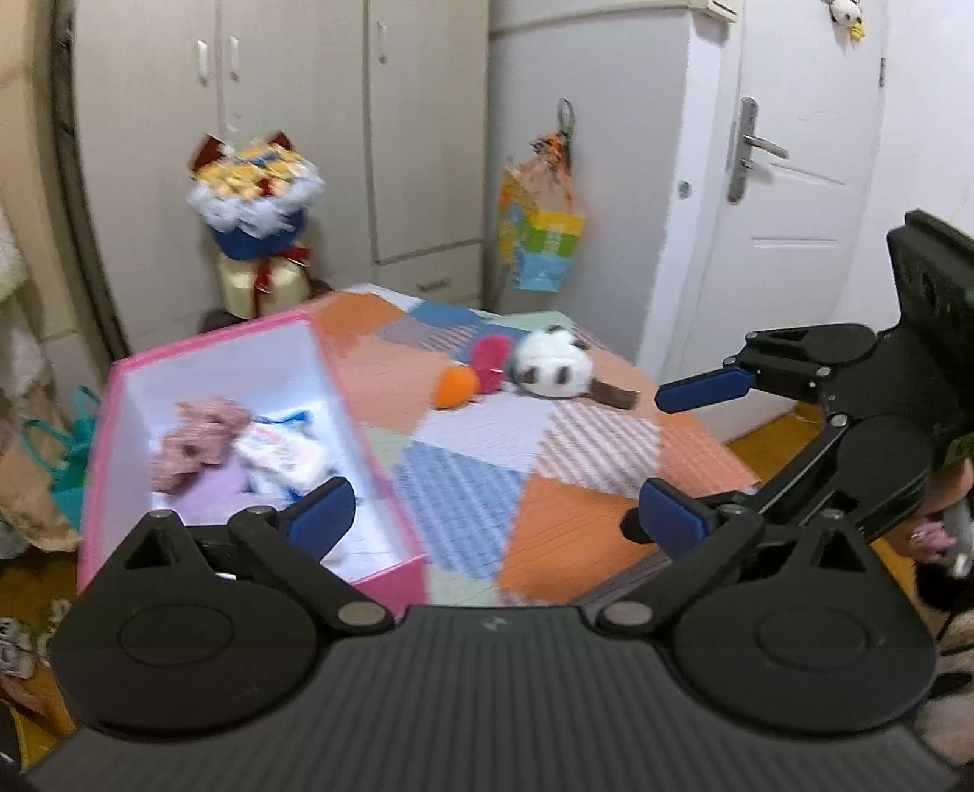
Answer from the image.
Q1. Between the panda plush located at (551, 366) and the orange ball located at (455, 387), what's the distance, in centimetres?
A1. about 10.1 centimetres

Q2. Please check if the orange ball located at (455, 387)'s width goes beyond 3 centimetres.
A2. yes

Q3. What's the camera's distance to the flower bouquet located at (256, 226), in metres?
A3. about 0.689 metres

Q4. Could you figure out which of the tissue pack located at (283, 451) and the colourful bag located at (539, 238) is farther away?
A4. the colourful bag

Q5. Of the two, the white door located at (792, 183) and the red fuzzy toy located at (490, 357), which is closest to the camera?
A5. the red fuzzy toy

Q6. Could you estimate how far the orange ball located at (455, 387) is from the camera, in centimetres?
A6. about 46.7 centimetres

